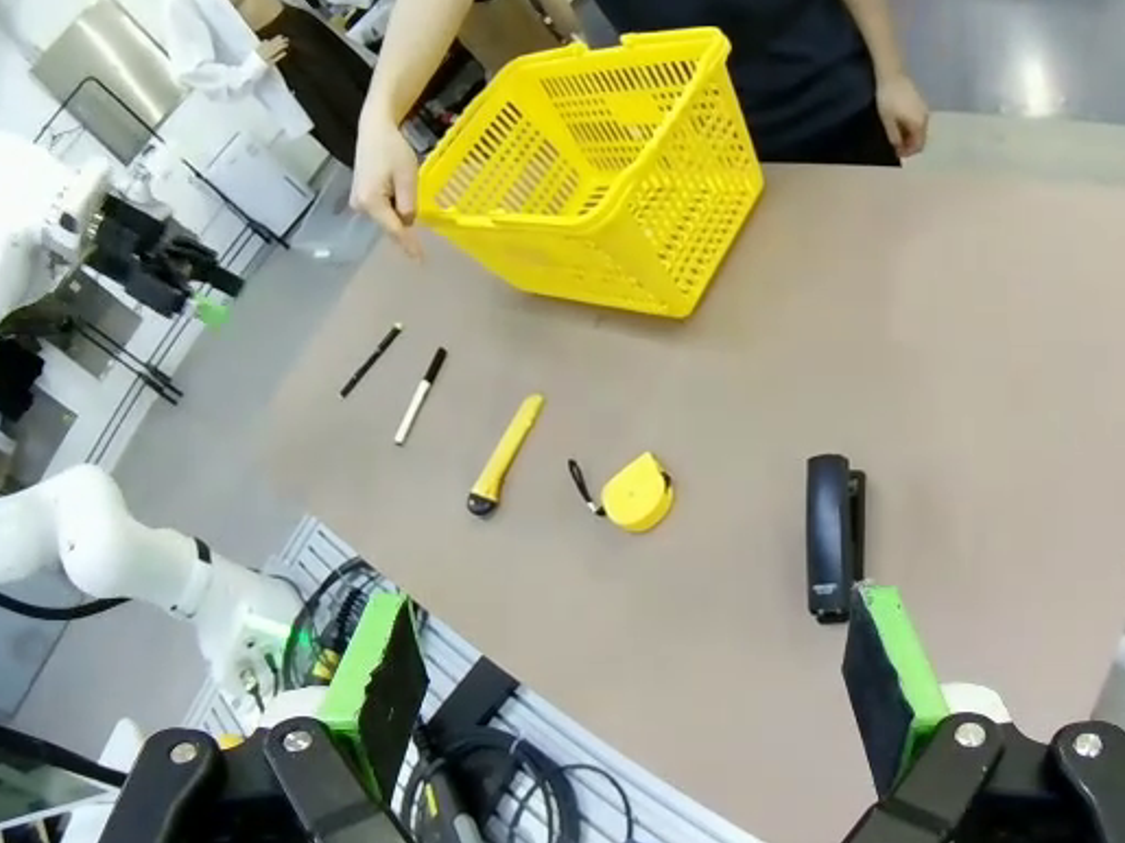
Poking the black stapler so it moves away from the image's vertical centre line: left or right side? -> left
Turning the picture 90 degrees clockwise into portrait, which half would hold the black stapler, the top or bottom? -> bottom
